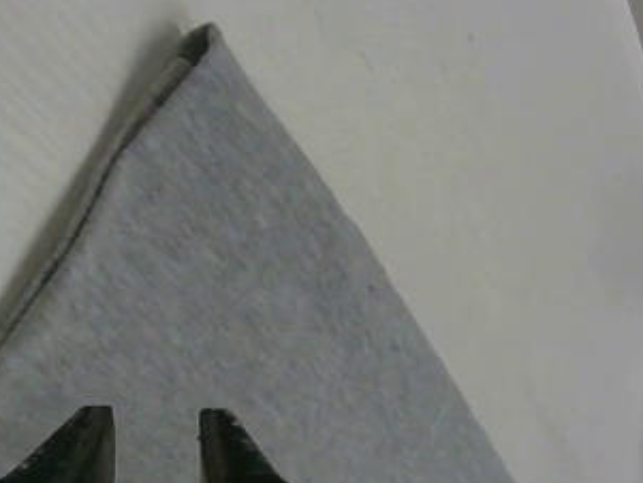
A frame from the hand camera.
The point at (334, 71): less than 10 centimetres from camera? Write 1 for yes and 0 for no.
0
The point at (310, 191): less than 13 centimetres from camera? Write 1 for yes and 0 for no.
0
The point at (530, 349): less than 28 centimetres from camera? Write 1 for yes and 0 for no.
0
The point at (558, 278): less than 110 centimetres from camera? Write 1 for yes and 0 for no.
1
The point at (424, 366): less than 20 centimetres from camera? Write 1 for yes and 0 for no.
0
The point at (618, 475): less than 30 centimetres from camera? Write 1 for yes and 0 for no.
0
